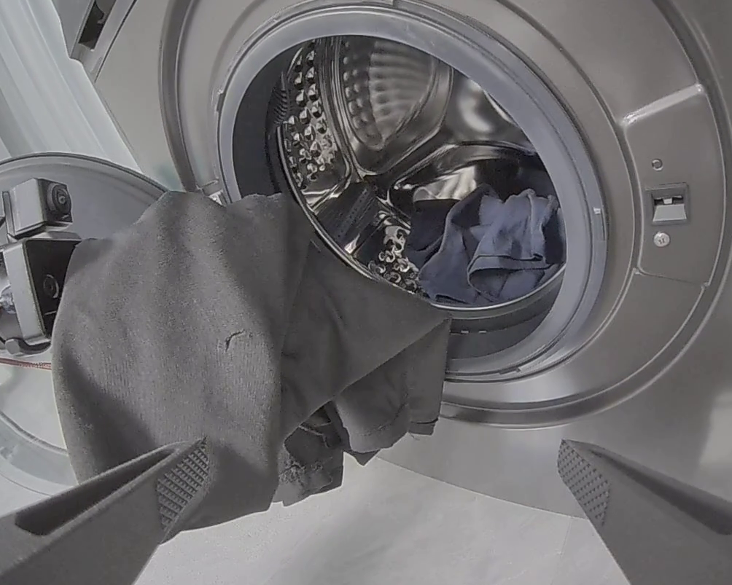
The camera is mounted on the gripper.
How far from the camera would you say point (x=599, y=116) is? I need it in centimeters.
14.6 centimeters
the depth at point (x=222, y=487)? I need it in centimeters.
12.3 centimeters
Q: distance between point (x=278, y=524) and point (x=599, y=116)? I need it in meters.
0.742 meters
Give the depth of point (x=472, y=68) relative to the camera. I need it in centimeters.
15.8 centimeters
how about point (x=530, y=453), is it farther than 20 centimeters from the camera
yes
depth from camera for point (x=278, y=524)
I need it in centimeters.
62.5 centimeters
